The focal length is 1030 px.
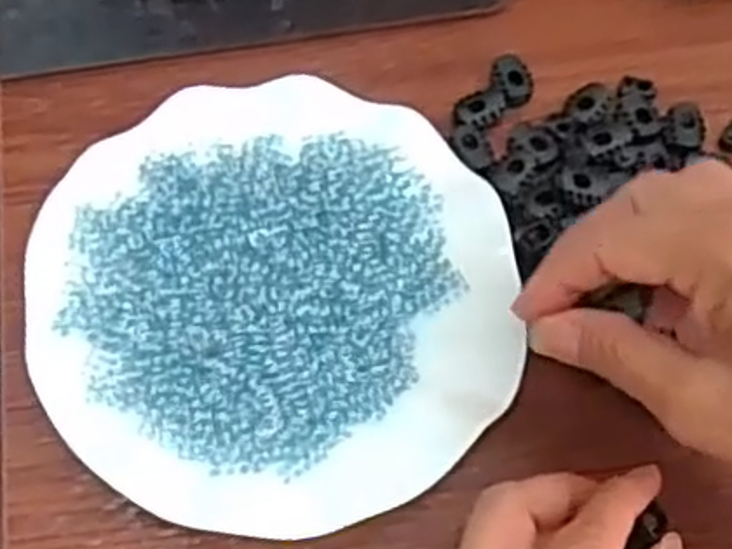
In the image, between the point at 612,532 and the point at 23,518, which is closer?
the point at 612,532

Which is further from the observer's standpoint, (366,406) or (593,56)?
(593,56)

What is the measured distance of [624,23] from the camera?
0.472m

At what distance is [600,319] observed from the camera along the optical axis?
340mm

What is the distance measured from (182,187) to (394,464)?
0.136 metres

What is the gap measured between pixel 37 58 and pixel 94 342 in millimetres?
135

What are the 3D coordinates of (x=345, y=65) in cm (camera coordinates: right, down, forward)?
(-0.9, -9.3, 45.9)

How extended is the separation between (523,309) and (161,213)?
0.479 feet

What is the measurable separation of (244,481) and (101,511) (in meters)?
0.066

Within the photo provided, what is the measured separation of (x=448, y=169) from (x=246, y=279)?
93 millimetres

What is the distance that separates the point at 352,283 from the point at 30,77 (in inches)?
7.12

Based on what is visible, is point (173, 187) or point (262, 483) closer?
point (262, 483)

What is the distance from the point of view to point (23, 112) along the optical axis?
448 mm

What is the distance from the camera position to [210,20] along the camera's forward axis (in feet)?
1.464

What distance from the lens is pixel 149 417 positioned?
372mm

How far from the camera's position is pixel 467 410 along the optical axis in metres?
0.380

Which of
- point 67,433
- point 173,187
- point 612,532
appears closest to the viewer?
point 612,532

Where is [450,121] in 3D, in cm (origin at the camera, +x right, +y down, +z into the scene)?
(3.5, -6.5, 44.2)

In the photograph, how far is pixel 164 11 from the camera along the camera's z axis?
0.430 m

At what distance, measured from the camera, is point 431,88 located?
45.4 cm

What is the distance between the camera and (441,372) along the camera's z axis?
389 mm

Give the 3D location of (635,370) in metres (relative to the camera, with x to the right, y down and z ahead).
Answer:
(0.083, 0.030, 0.328)

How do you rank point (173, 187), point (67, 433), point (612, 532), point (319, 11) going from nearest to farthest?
point (612, 532) < point (67, 433) < point (173, 187) < point (319, 11)
